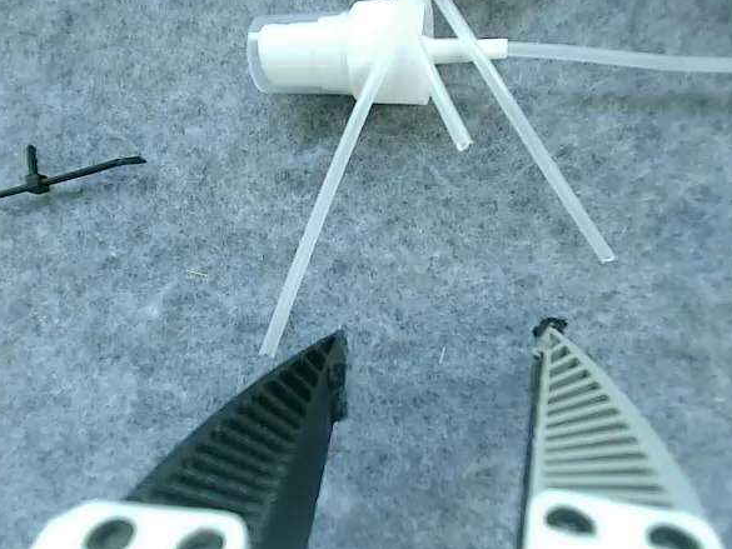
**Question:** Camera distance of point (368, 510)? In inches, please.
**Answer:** 5.3 in

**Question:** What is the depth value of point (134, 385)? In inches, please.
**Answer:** 5.9 in

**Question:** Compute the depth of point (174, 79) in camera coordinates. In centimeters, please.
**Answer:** 15.2 cm

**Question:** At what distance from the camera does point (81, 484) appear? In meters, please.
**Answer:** 0.154 m

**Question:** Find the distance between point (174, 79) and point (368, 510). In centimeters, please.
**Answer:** 12.1 cm

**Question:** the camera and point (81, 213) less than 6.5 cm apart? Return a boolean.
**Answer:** false

